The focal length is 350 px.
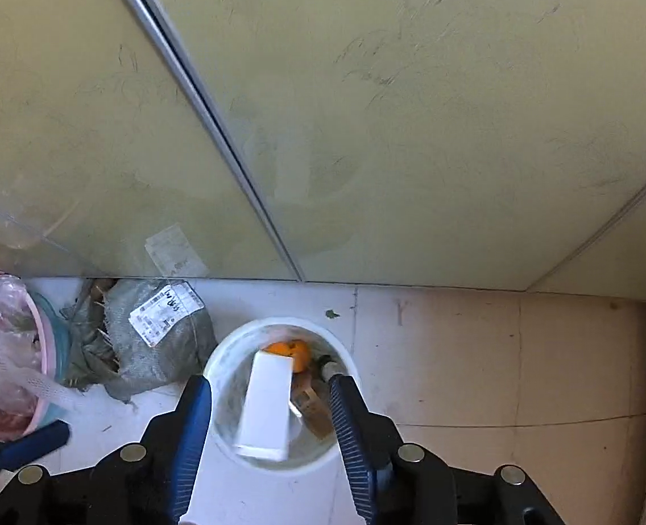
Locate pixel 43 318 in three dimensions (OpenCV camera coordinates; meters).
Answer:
(-0.450, 0.081, 0.427)

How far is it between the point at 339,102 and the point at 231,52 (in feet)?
0.185

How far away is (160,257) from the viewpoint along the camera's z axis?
399 millimetres

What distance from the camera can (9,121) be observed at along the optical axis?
140mm

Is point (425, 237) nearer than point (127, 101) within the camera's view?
No

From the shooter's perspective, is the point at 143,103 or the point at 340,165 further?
the point at 340,165

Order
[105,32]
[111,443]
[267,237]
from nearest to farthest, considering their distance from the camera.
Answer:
[105,32]
[267,237]
[111,443]

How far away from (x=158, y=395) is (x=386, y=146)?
54.3 cm

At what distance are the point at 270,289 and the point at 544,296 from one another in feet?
1.443

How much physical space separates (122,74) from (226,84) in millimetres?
52

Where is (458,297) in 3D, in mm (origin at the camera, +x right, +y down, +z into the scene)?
(206, 48, 497)

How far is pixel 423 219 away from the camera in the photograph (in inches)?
10.36

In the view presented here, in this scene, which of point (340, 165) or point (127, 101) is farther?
point (340, 165)

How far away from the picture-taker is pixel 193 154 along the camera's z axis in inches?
7.92

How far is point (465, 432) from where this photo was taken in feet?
1.432

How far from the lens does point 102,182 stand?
226mm

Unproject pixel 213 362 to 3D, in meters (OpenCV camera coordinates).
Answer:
(-0.114, 0.105, 0.344)

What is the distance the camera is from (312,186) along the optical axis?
0.234m

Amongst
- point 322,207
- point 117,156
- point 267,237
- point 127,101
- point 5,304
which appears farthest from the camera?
point 5,304

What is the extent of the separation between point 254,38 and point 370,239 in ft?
0.697

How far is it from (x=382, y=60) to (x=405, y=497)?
0.501ft

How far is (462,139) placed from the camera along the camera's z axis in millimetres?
172

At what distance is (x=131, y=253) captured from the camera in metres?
0.381
